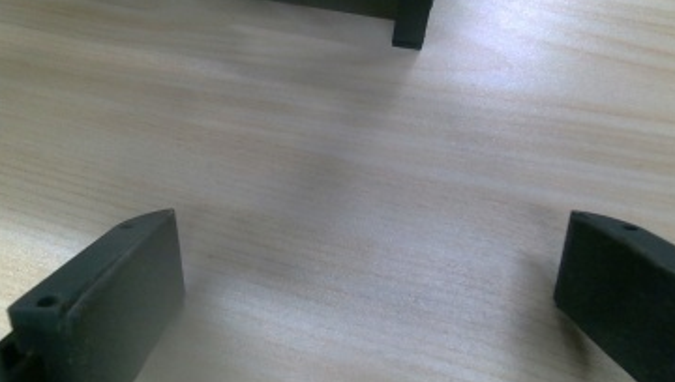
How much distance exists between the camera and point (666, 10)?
6.08 inches

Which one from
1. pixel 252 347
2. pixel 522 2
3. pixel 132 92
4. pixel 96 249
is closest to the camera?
pixel 96 249

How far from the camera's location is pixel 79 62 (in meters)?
0.141

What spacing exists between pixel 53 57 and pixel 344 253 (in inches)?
4.89

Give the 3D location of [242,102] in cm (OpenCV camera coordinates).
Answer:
(-3.1, -2.9, 13.3)

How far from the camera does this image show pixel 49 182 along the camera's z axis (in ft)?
0.389

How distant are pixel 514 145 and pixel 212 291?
0.098m

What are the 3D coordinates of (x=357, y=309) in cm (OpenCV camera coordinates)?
(0.5, 3.0, 10.3)

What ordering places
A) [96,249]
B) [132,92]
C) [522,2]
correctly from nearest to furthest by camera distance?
[96,249]
[132,92]
[522,2]

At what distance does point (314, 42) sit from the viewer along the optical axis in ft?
0.480

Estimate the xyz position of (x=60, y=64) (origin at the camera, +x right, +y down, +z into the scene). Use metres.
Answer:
(-0.096, -0.044, 0.140)

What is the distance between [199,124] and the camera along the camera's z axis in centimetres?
12.9

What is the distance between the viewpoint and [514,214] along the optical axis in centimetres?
11.6

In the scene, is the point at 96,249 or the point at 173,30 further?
the point at 173,30

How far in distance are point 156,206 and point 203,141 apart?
25 millimetres

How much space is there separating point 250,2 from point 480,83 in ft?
0.296

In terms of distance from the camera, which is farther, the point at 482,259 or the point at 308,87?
the point at 308,87

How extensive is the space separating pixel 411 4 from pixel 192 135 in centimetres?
7.9

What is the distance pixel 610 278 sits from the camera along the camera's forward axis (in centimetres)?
7.4

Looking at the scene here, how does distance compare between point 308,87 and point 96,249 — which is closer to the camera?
point 96,249

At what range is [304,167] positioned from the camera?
12.2cm

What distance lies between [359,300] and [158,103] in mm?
90

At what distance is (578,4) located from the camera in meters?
0.155
